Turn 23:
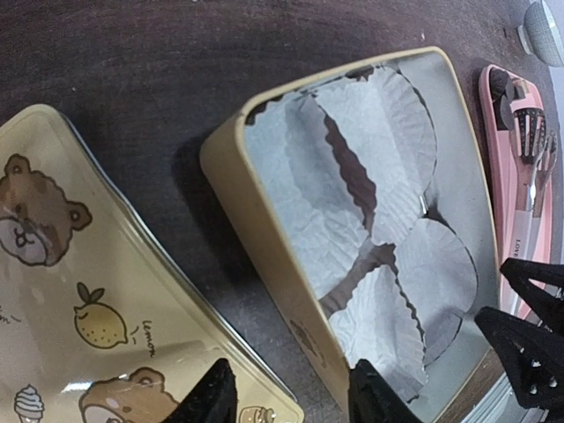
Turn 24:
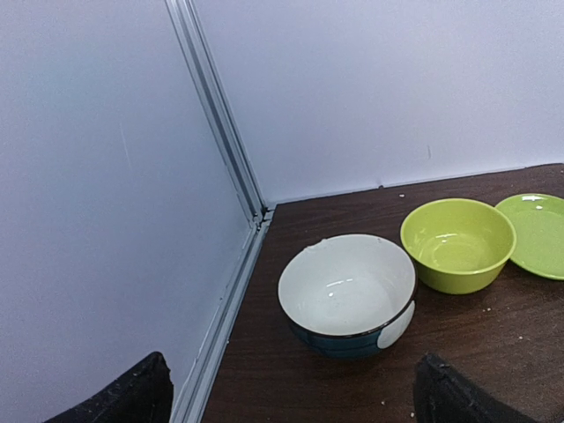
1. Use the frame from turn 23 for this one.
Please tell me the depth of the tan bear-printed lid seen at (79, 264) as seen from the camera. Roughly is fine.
around 84 mm
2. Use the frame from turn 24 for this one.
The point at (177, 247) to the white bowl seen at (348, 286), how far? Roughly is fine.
around 197 mm
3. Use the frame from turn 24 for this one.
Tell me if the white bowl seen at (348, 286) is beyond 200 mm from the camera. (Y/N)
Y
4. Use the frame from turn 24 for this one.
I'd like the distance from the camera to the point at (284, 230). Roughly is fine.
around 430 mm
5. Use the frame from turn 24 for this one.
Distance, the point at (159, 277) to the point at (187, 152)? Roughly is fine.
around 171 mm
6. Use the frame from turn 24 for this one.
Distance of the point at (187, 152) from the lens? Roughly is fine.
around 372 mm
